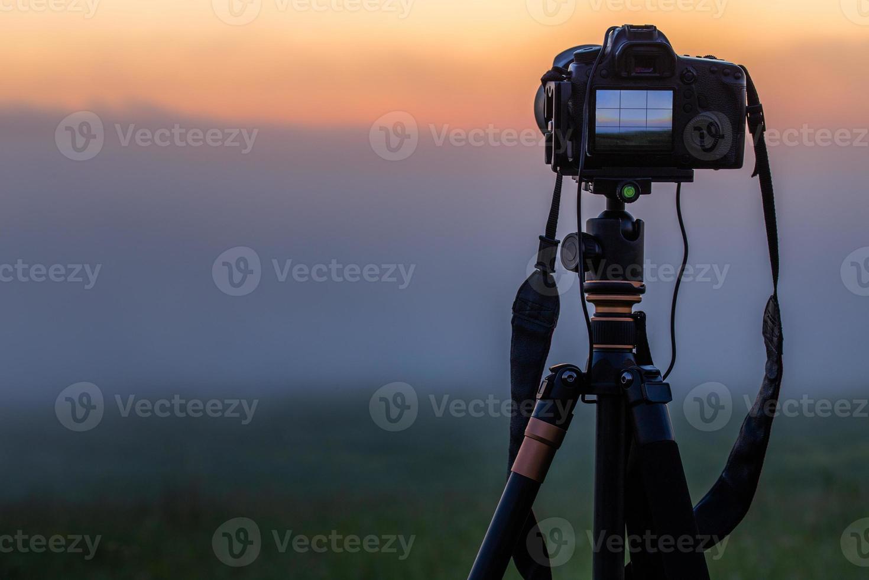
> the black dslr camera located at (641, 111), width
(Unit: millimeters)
148
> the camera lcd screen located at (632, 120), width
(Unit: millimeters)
54
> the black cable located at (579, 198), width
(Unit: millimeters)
4
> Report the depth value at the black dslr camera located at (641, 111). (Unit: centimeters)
82.3
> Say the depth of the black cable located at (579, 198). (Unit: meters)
0.822
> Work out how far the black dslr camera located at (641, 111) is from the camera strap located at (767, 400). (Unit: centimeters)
23.8
